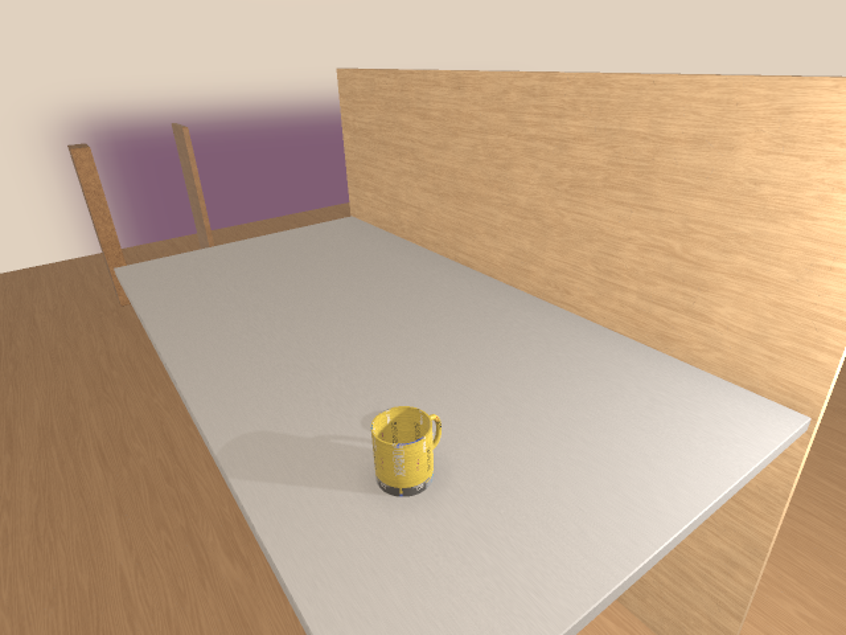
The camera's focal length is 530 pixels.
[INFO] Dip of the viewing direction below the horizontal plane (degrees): 27
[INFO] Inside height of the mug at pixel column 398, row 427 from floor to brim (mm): 98
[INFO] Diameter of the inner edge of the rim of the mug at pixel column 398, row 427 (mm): 92
